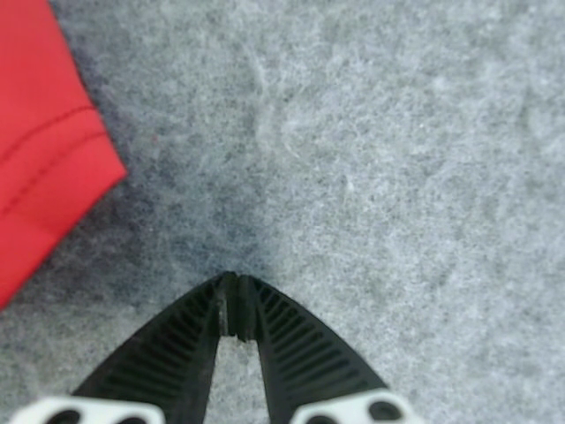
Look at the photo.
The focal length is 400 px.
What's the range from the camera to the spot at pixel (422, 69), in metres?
0.116
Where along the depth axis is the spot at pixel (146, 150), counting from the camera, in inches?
4.7
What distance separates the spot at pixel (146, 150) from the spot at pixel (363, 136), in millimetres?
65
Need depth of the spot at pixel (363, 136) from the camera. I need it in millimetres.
118
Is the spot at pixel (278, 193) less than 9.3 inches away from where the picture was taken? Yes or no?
Yes
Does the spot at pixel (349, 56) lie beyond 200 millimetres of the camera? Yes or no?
No
